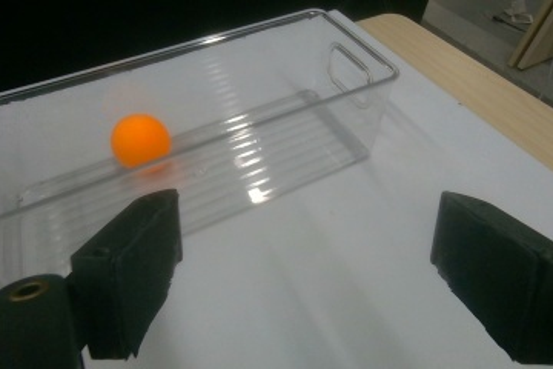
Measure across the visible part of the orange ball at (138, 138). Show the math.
True size ≈ 3.8 cm
Edges: (113, 149), (166, 128)
Apparent size = √((166 − 113)² + (149 − 128)²) = 57 px
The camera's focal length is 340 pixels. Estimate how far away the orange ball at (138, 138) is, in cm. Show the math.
Distance = focal length × true size ÷ apparent size = 340 × 3.8 ÷ 57 = 22.7 cm
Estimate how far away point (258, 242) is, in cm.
21.7
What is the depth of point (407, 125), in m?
0.281
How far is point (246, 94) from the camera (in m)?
0.283
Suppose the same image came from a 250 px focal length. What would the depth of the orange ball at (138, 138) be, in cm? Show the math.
Distance = focal length × true size ÷ apparent size = 250 × 3.8 ÷ 57 = 16.7 cm
